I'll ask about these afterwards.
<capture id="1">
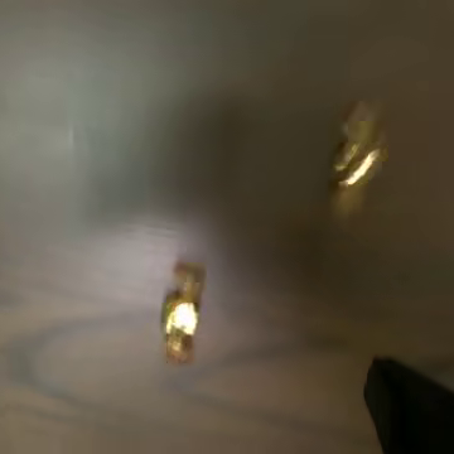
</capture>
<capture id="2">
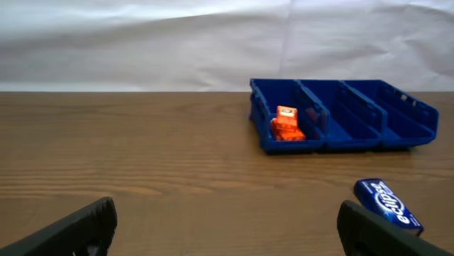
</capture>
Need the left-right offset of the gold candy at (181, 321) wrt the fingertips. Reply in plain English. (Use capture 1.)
Looks like 0.4 cm to the left.
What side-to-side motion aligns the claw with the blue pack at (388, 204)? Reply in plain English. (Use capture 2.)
Looks like 19.5 cm to the right.
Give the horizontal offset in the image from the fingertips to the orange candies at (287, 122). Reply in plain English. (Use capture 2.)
About 9.4 cm to the right, I think.
